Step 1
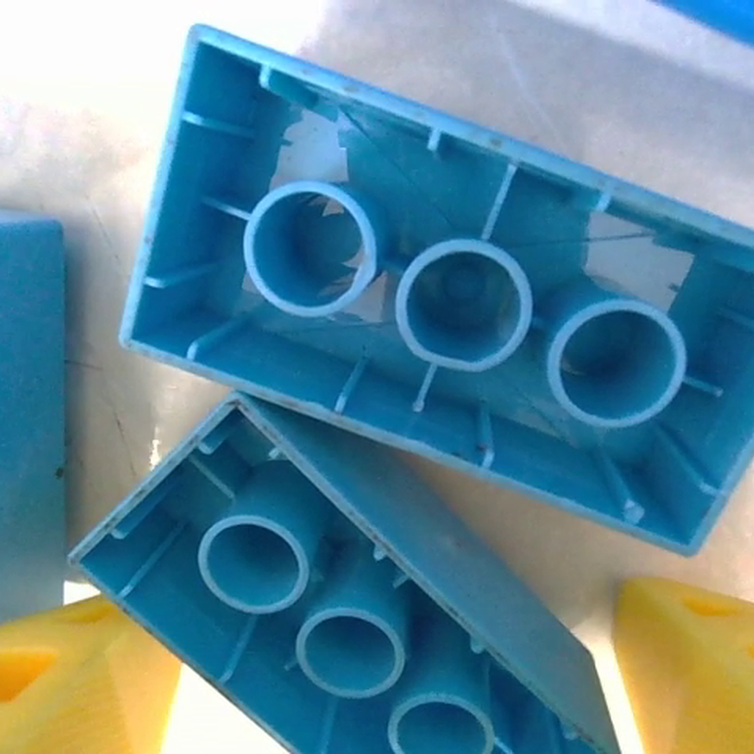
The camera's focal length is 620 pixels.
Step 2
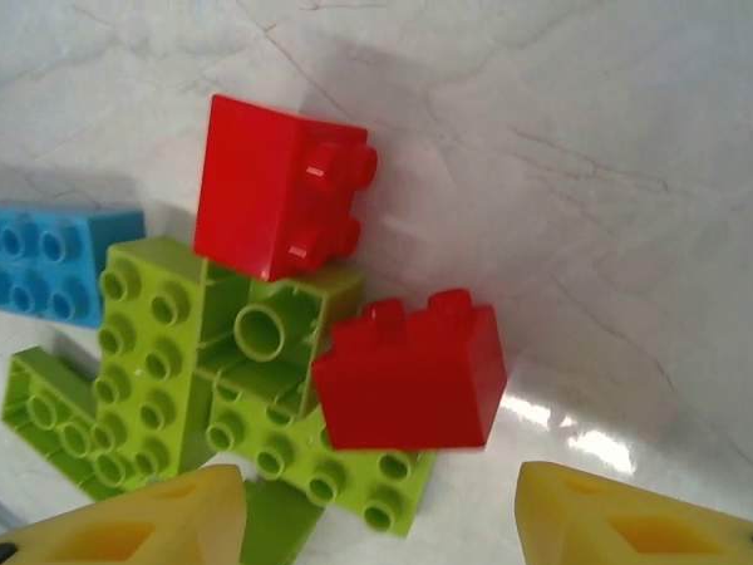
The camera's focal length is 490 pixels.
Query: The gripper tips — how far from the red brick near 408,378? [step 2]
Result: 2.2 centimeters
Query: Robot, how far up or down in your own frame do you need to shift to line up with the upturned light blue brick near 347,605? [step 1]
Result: 1.8 centimeters up
